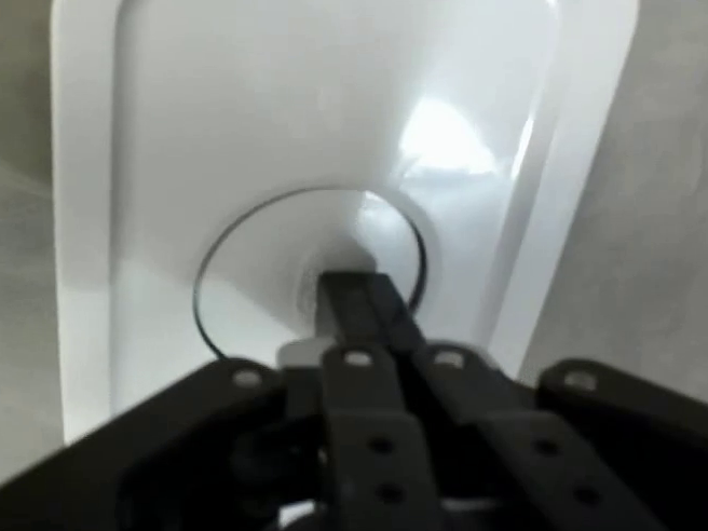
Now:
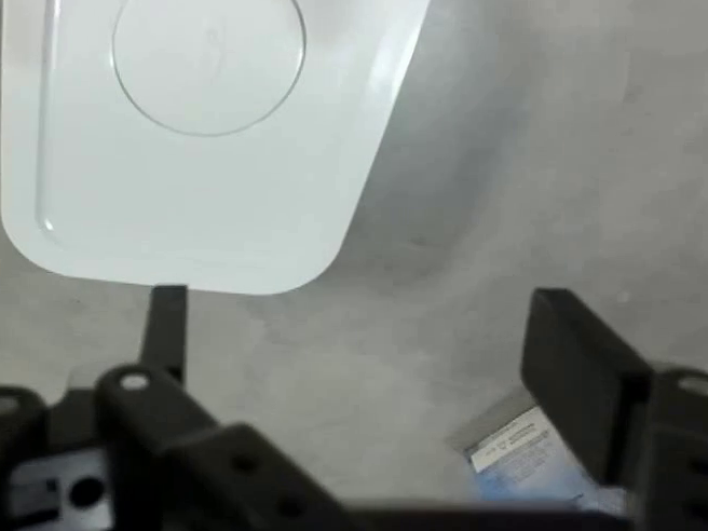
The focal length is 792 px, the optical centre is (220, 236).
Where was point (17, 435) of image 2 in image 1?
on the gripper
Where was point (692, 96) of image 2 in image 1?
out of view
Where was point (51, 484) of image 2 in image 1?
on the gripper
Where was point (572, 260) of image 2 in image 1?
[659, 356]
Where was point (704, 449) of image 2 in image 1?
on the gripper
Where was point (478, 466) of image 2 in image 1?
out of view
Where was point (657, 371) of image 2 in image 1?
on the gripper
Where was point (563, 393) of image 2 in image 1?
on the gripper
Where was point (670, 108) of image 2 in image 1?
out of view
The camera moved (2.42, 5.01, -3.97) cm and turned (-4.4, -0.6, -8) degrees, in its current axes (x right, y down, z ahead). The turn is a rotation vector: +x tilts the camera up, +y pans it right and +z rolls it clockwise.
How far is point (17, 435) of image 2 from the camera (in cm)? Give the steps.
In image 1: it moves with the camera, so can't triangulate
Depth by eye ≈ 10.4 cm
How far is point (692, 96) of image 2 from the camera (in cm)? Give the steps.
In image 1: out of view, so can't triangulate
Depth by eye ≈ 40.9 cm
